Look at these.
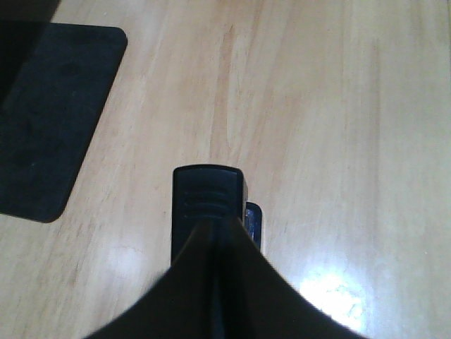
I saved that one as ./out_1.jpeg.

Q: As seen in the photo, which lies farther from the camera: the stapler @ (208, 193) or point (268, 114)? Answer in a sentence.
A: Comparing point (268, 114) and the stapler @ (208, 193), the more distant object is point (268, 114).
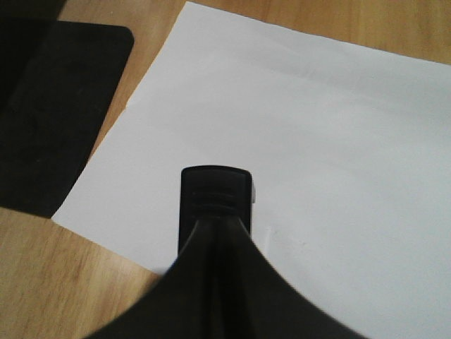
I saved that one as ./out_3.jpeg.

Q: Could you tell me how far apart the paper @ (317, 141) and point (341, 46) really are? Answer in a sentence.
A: Going straight from the paper @ (317, 141) to point (341, 46) covers 0.089 m.
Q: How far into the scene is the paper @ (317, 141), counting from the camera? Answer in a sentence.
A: The distance from the camera to the paper @ (317, 141) is 0.245 m.
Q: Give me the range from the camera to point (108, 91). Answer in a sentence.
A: The camera is separated from point (108, 91) by 0.294 m.
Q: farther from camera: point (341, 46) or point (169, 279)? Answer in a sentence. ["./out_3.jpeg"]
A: Comparing how far point (341, 46) and point (169, 279) are from the camera, the farther is point (341, 46).
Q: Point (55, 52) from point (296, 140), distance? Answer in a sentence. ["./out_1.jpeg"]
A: The vector from point (55, 52) to point (296, 140) has a length of 0.239 m.
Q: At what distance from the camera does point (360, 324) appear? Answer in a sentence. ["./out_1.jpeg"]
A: Point (360, 324) appears at a camera distance of 0.194 m.
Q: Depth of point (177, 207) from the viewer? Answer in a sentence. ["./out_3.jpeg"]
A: The depth of point (177, 207) is 0.246 m.
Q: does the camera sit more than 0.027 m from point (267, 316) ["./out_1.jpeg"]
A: Yes
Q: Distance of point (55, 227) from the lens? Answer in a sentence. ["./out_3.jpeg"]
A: The picture puts point (55, 227) at a depth of 0.257 m.
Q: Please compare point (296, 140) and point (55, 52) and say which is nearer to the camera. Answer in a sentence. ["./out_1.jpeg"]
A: Checking point (296, 140) against point (55, 52), the one with less depth is point (296, 140).
